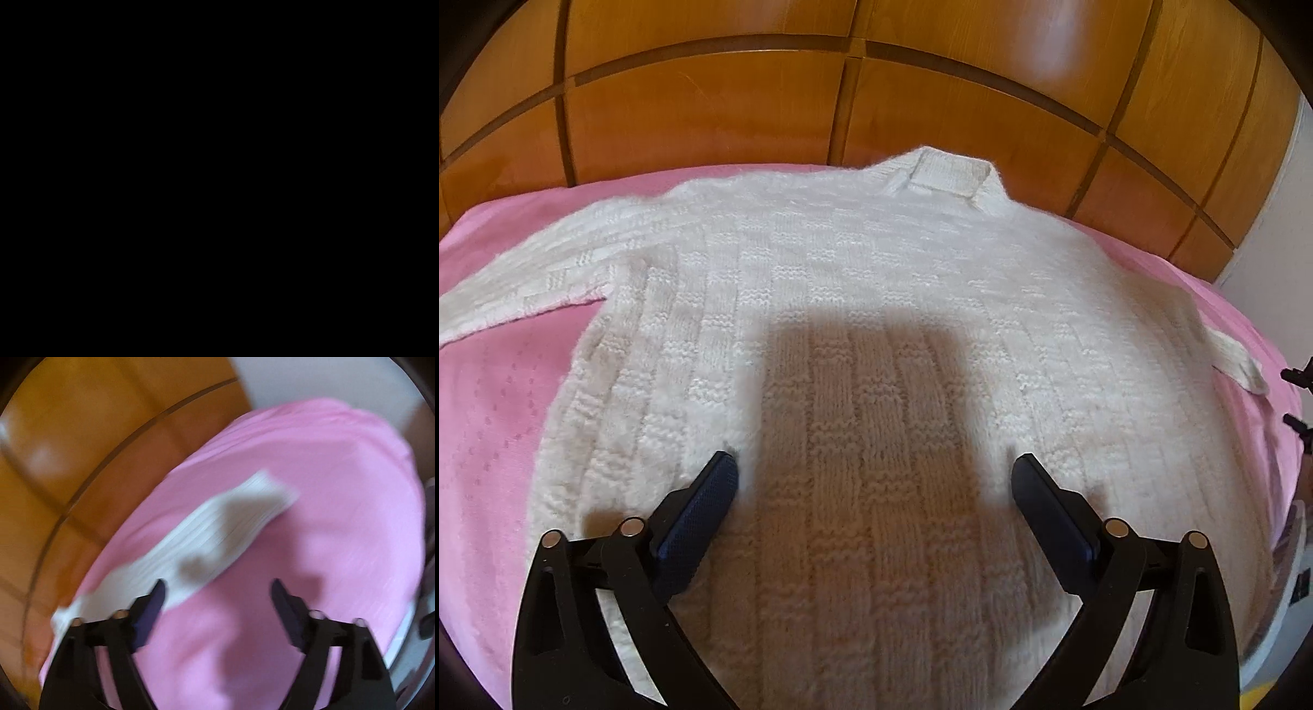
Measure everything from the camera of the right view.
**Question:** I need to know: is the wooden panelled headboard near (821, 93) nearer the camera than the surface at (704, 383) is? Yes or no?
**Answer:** No.

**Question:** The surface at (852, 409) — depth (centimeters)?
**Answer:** Around 13.2 centimeters.

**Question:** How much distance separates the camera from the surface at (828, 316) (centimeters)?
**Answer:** Around 16.2 centimeters.

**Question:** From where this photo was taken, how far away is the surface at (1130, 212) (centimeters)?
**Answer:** Around 46.4 centimeters.

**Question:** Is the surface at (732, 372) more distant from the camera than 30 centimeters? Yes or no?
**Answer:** No.

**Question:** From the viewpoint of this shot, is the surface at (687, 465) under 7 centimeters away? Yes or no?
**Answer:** No.

